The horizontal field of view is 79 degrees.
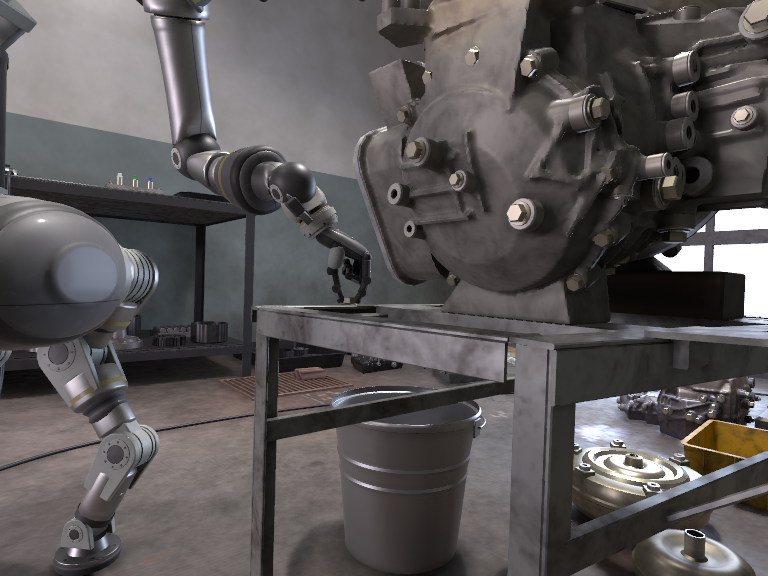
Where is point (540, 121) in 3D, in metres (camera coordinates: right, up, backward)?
(0.124, 0.132, -0.371)

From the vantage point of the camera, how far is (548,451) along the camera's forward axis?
0.999 feet

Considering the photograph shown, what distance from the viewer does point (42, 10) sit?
2.374m

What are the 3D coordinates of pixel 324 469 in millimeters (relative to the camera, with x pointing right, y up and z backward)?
(-151, -461, -1193)

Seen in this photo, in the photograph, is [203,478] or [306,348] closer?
[203,478]

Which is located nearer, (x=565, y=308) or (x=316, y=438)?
(x=565, y=308)

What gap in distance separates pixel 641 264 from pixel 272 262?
2757 millimetres

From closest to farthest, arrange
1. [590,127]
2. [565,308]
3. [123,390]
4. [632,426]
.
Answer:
[590,127] < [565,308] < [123,390] < [632,426]

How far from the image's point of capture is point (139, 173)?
267.2 centimetres

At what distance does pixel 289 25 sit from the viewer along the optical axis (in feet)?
10.550

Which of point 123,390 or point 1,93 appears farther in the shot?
point 123,390

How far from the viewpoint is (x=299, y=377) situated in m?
2.176

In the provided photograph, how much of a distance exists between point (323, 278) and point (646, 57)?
310.7 centimetres

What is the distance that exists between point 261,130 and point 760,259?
311.4cm

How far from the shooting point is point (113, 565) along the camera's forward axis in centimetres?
77.7

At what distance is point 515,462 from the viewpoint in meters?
0.324

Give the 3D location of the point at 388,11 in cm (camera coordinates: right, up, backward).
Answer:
(0.4, 25.8, -43.8)

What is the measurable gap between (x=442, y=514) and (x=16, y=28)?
0.995 metres

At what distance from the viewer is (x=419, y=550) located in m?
0.773

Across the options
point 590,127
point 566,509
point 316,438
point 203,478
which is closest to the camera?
point 566,509

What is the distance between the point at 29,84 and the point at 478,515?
9.285 ft

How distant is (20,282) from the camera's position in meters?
0.526

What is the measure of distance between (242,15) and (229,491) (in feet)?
9.846
